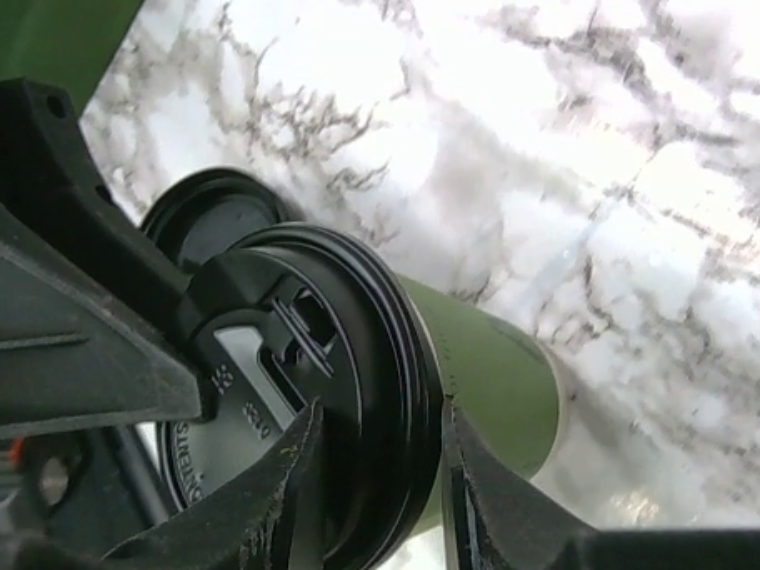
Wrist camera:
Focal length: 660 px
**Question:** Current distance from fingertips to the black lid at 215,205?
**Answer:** The gap is 0.218 m.

